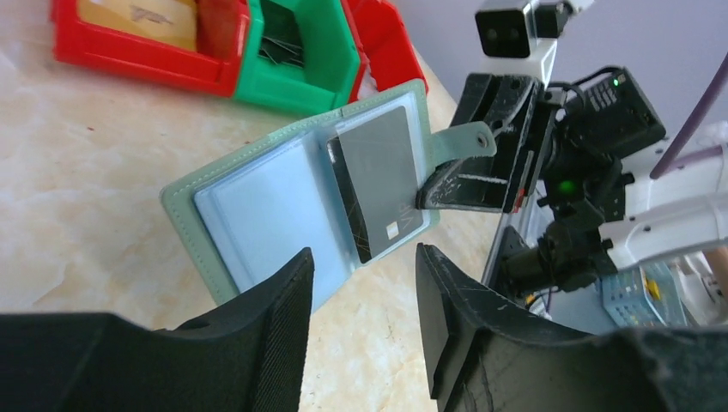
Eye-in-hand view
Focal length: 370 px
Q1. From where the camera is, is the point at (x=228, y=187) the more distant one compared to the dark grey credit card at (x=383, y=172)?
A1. no

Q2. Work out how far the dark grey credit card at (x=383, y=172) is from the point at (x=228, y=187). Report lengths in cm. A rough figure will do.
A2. roughly 9 centimeters

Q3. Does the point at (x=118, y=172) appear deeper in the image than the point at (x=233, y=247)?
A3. yes

